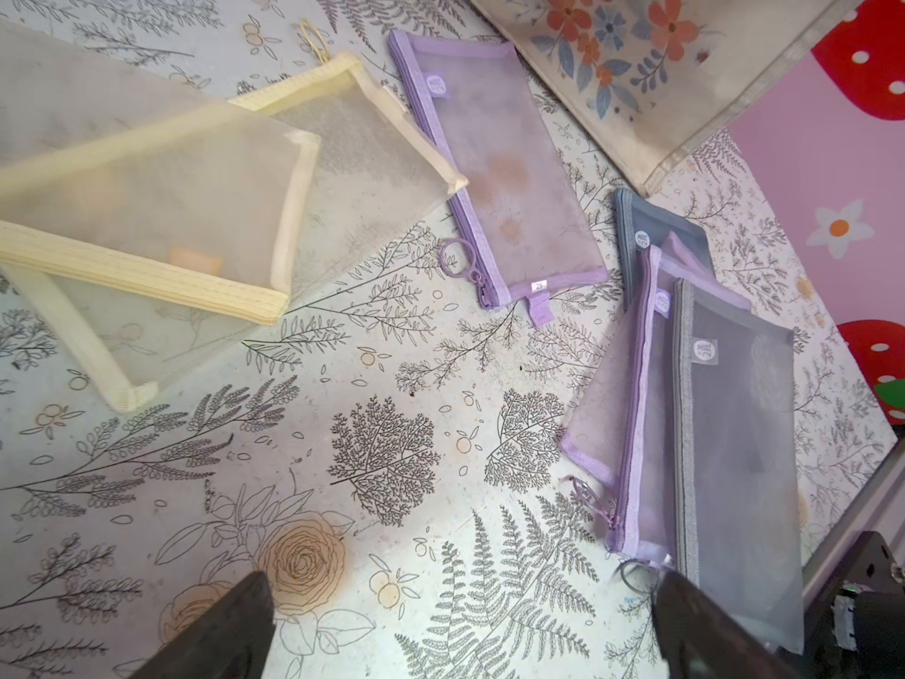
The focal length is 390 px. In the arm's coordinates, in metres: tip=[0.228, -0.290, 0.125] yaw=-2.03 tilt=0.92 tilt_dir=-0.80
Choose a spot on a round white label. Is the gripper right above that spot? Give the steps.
Round white label: pixel (703, 347)
Spot straight below the gripper: (378, 558)
Gap right in the picture ≈ 0.233 m
Gap up in the picture ≈ 0.133 m
Picture right, in the arm's axes = (cos(yaw), sin(yaw)) = (cos(-2.03), sin(-2.03)) = (-0.443, -0.896)
Picture up, in the arm's axes = (-sin(yaw), cos(yaw)) = (0.896, -0.443)
Move = gap right × picture right + gap up × picture up = 0.233 × (-0.443, -0.896) + 0.133 × (0.896, -0.443) = (0.016, -0.268) m
Target = tip + move = (0.228, -0.290) + (0.016, -0.268) = (0.244, -0.558) m
Length of the move = √(0.016² + (-0.268)²) = 0.268 m
Lined up (within 0.02 m)? 0.268 ≥ 0.02, so no
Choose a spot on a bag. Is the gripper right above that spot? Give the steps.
Bag: pixel (645, 223)
Spot straight below the gripper: (378, 558)
Gap right in the picture ≈ 0.209 m
Gap up in the picture ≈ 0.244 m
Picture right, in the arm's axes = (cos(yaw), sin(yaw)) = (cos(-2.03), sin(-2.03)) = (-0.443, -0.896)
Picture up, in the arm's axes = (-sin(yaw), cos(yaw)) = (0.896, -0.443)
Move = gap right × picture right + gap up × picture up = 0.209 × (-0.443, -0.896) + 0.244 × (0.896, -0.443) = (0.126, -0.295) m
Target = tip + move = (0.228, -0.290) + (0.126, -0.295) = (0.354, -0.585) m
Length of the move = √(0.126² + (-0.295)²) = 0.321 m
Lined up (within 0.02 m)? 0.321 ≥ 0.02, so no
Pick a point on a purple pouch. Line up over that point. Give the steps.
Purple pouch: pixel (528, 240)
Spot straight below the gripper: (378, 558)
Gap right in the picture ≈ 0.094 m
Gap up in the picture ≈ 0.199 m
Picture right, in the arm's axes = (cos(yaw), sin(yaw)) = (cos(-2.03), sin(-2.03)) = (-0.443, -0.896)
Picture up, in the arm's axes = (-sin(yaw), cos(yaw)) = (0.896, -0.443)
Move = gap right × picture right + gap up × picture up = 0.094 × (-0.443, -0.896) + 0.199 × (0.896, -0.443) = (0.137, -0.172) m
Target = tip + move = (0.228, -0.290) + (0.137, -0.172) = (0.365, -0.462) m
Length of the move = √(0.137² + (-0.172)²) = 0.220 m
Lined up before the move (within 0.02 m)? 0.220 ≥ 0.02, so no
